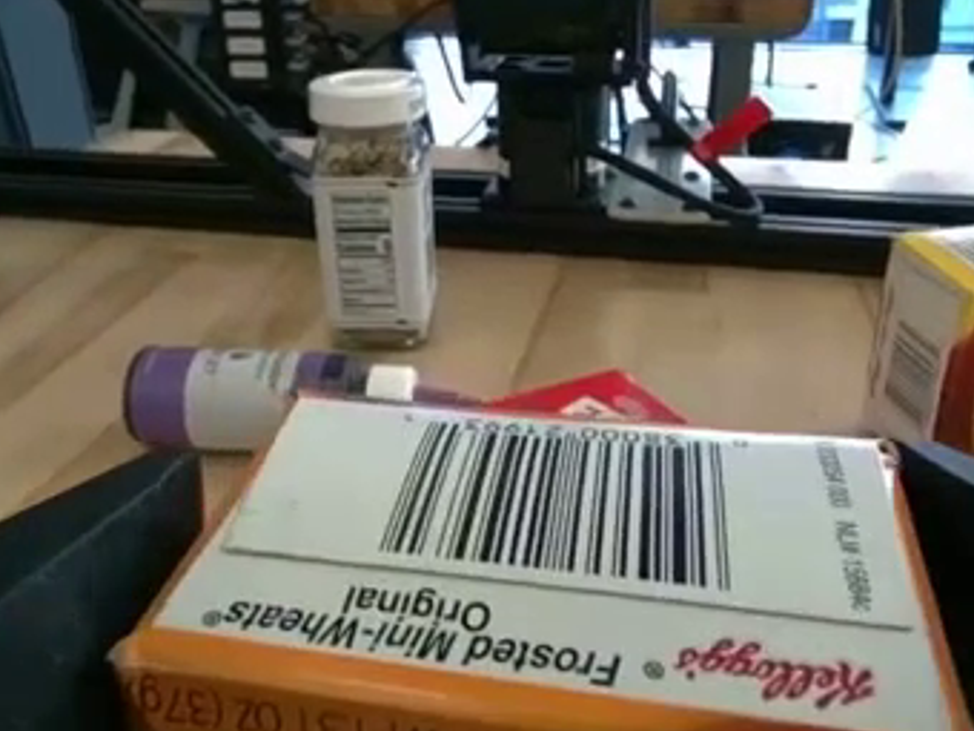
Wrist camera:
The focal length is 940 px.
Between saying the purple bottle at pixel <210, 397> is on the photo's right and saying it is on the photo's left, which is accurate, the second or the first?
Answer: the second
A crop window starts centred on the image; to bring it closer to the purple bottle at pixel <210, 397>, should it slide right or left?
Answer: left
